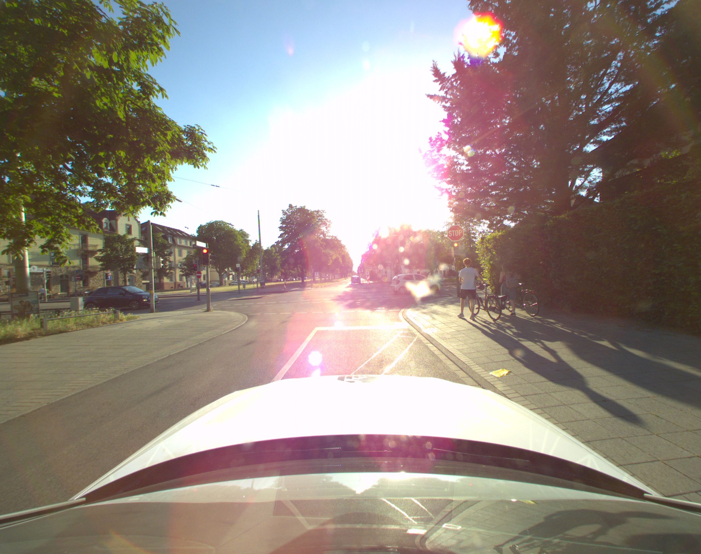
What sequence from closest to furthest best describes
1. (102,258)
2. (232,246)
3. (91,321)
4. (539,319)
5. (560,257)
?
(539,319) < (560,257) < (91,321) < (102,258) < (232,246)

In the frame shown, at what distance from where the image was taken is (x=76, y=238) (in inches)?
380

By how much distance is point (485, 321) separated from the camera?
7.52 m

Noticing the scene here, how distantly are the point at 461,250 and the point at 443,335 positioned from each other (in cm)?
3460

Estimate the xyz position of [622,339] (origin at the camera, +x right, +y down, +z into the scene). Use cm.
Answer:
(492, 117, 482)

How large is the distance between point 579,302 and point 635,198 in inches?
113

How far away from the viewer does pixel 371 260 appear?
5411 cm

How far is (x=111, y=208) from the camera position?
422 inches

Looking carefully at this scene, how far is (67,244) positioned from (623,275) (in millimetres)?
15583

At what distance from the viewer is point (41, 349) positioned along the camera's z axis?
224 inches

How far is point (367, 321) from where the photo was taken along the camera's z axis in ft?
29.3

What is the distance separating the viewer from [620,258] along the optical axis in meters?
5.90

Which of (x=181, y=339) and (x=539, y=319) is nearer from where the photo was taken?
(x=181, y=339)

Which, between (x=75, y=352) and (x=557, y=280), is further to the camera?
(x=557, y=280)

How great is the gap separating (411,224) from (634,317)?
34.4 metres

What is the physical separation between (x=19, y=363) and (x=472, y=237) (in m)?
41.3

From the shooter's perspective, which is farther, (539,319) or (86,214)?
(86,214)

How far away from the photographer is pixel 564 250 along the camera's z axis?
7.41m

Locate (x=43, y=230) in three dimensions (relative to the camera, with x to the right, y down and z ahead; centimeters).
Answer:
(-1016, -144, 854)

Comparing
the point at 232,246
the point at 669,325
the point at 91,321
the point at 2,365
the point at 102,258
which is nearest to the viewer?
the point at 2,365

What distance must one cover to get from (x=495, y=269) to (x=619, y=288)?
5.13 meters

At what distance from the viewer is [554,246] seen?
303 inches

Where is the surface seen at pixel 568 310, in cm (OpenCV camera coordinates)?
(629, 103, 773)
